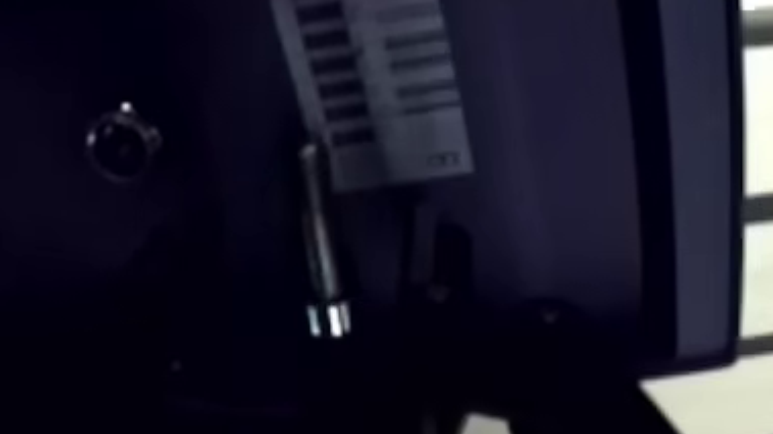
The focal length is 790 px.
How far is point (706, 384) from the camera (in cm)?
22.3
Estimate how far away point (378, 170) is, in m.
0.181
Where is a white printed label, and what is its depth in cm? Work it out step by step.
Pixel: (364, 33)
Endpoints: (299, 98), (453, 67)
Span in pixels = sqrt((453 - 299)^2 + (98 - 67)^2) = 157 px
Real span ≈ 3.5 cm
Distance = focal length * real span / span in pixels = 790 * 3.5 / 157 = 17.6 cm
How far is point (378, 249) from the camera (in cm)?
19.2
